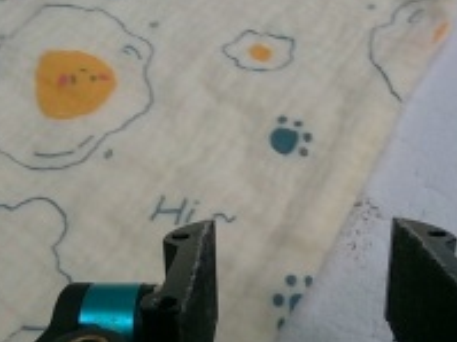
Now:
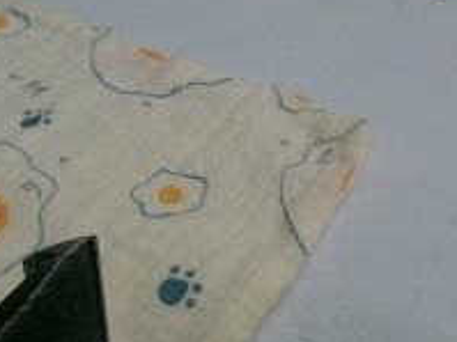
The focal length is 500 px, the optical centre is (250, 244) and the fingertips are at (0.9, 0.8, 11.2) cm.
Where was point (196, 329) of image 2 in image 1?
[314, 175]
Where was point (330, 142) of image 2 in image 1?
[419, 2]
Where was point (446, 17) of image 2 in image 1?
out of view
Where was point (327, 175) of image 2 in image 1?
[418, 32]
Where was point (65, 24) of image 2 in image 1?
out of view
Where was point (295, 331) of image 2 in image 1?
[420, 180]
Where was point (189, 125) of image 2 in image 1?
out of view
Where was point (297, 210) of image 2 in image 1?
[388, 64]
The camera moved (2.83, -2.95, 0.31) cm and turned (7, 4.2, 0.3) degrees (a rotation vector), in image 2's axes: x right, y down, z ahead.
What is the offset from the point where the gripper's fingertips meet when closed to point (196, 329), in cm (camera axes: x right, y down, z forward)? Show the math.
Same point in image 1: (314, 175)
Lens distortion: small
Corrected for the turn = (314, 175) rotated by (-7, -4.2, -0.3) degrees = (276, 237)
Disparity in y = 237 - 329 = -92 px
Pixels from centre = 237 - 244 = -7 px
Depth = (focal length · move down - pixels from centre · move ahead) / disparity = (500 · (-2.95) - (-7) · 0.31) / (-92) = (-1475 - (-2.17)) / (-92) = -1472.83 / (-92) = 16.0 cm
Right of the camera = (x - centre x) · depth / focal length = (196 - 250) · 16.0 / 500 = -1.7 cm
Down from the camera = (y - centre y) · depth / focal length = (329 - 244) · 16.0 / 500 = 2.7 cm
From the fingertips = (right, down, depth) - fingertips = (-1.7, 2.7, 16.0) - (0.9, 0.8, 11.2) = (-2.6, 1.9, 4.8) cm
Between the fingers? no
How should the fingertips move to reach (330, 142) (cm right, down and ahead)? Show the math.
Same point in image 1: (419, 2)
Lens distortion: small
Corrected for the turn = (419, 2) rotated by (-7, -4.2, -0.3) degrees = (371, 77)
Disparity in y = 77 - 142 = -65 px
Pixels from centre = 77 - 244 = -167 px
Depth = (focal length · move down - pixels from centre · move ahead) / disparity = (500 · (-2.95) - (-167) · 0.31) / (-65) = (-1475 - (-51.77)) / (-65) = -1423.23 / (-65) = 21.9 cm
Right of the camera = (x - centre x) · depth / focal length = (330 - 250) · 21.9 / 500 = 3.5 cm
Down from the camera = (y - centre y) · depth / focal length = (142 - 244) · 21.9 / 500 = -4.5 cm
From the fingertips = (right, down, depth) - fingertips = (3.5, -4.5, 21.9) - (0.9, 0.8, 11.2) = (2.6, -5.3, 10.7) cm
Between the fingers? no
